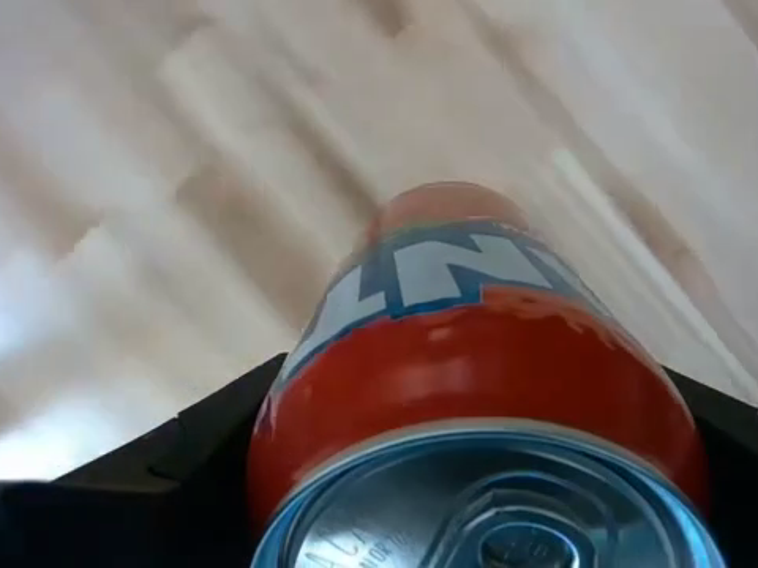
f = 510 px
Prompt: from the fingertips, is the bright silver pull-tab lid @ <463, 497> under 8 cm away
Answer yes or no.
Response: Yes

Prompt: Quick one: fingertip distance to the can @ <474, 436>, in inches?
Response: Approximately 2.2 in.

